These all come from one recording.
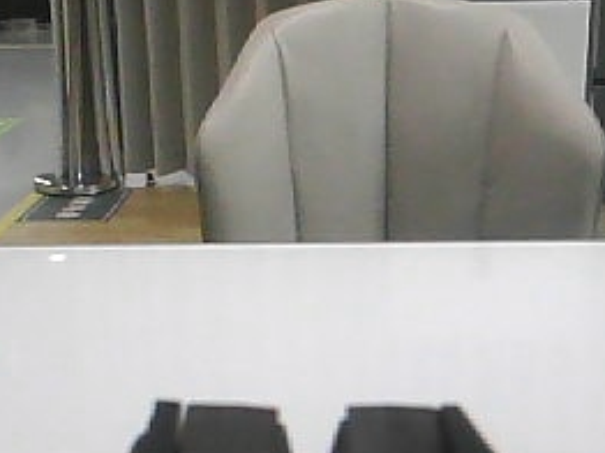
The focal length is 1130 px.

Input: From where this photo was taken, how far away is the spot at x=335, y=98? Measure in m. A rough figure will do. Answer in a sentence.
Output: The spot at x=335, y=98 appears at a camera distance of 1.4 metres.
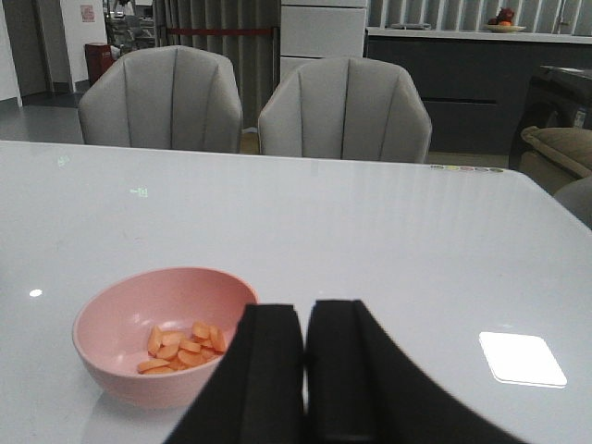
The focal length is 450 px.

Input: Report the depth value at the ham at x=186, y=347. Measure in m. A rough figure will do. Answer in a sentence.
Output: Along the camera's viewing axis, the ham at x=186, y=347 is 0.4 metres out.
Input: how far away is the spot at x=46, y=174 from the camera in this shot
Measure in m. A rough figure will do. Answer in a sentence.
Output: The camera's distance to the spot at x=46, y=174 comes out to 0.8 metres.
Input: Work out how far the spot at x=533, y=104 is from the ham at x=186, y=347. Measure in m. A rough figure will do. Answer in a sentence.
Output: distance from the spot at x=533, y=104 to the ham at x=186, y=347 is roughly 2.1 metres
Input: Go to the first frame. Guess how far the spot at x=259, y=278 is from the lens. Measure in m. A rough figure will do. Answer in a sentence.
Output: The spot at x=259, y=278 lies at roughly 0.9 metres from the camera.
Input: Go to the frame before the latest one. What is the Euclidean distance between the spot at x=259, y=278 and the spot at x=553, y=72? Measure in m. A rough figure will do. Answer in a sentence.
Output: The vector from the spot at x=259, y=278 to the spot at x=553, y=72 has a length of 0.6 metres.
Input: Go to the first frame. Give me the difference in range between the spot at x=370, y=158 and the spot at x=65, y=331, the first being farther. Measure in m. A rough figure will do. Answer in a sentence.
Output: The additional distance from the camera to the spot at x=370, y=158, beyond the spot at x=65, y=331, is 0.6 metres.
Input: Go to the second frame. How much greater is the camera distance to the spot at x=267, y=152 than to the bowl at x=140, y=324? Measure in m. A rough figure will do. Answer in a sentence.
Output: The spot at x=267, y=152 is more remote from the camera than the bowl at x=140, y=324 by 0.9 metres.
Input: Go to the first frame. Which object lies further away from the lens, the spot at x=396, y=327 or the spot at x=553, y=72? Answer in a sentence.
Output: Of the spot at x=396, y=327 and the spot at x=553, y=72, the more remote from the camera is the spot at x=553, y=72.
